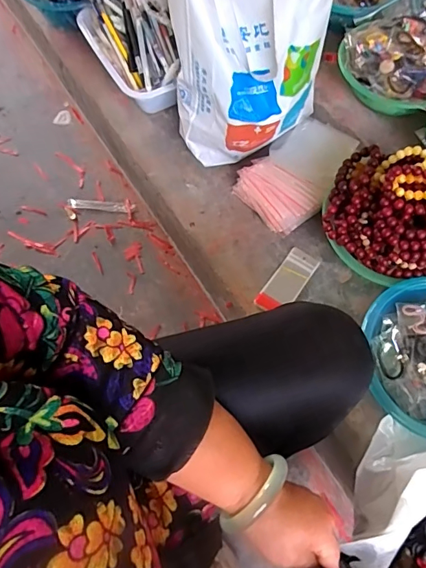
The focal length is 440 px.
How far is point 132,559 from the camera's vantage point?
0.271 m

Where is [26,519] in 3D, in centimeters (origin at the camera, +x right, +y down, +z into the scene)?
(-8.6, 11.0, 22.2)

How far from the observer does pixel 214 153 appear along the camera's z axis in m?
0.795

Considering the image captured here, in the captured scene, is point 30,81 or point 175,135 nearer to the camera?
point 175,135

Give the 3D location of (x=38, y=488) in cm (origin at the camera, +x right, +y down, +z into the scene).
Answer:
(-8.4, 10.0, 23.0)

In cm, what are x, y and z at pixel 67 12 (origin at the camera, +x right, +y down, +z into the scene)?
(-30.4, -58.2, 95.1)

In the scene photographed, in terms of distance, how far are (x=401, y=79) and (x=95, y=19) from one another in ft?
1.960

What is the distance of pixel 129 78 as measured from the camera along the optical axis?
2.755 feet

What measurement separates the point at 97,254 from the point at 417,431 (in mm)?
710

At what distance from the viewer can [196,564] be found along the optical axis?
0.368m

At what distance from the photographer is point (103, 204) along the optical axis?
1029 mm

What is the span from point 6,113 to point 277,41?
0.837m

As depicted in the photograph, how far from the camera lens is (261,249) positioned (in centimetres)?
75.1

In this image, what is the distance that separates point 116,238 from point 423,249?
64.2 cm

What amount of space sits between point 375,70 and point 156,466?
75.8 centimetres

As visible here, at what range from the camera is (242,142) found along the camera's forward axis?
2.462 ft

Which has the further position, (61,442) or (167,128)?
(167,128)

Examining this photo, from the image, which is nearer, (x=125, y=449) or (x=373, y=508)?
(x=125, y=449)

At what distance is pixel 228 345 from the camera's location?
0.441 metres

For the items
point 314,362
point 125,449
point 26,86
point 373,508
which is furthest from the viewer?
point 26,86

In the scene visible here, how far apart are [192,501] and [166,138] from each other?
0.651 meters

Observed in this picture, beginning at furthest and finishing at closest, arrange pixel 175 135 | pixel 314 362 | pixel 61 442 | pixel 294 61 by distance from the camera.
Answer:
pixel 175 135, pixel 294 61, pixel 314 362, pixel 61 442

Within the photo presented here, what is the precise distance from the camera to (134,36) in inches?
31.45
